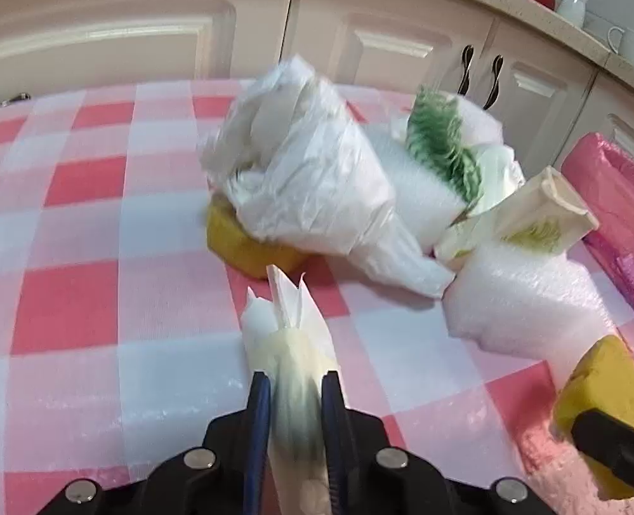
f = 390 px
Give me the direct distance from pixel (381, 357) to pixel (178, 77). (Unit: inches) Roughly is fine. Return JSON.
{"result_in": 15}
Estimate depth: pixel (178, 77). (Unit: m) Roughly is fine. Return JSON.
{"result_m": 0.40}
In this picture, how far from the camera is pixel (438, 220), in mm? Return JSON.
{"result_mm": 208}
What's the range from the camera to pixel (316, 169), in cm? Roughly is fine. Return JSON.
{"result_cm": 15}
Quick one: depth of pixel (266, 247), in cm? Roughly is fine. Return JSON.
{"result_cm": 19}
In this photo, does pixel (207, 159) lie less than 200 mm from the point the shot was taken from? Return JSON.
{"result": true}
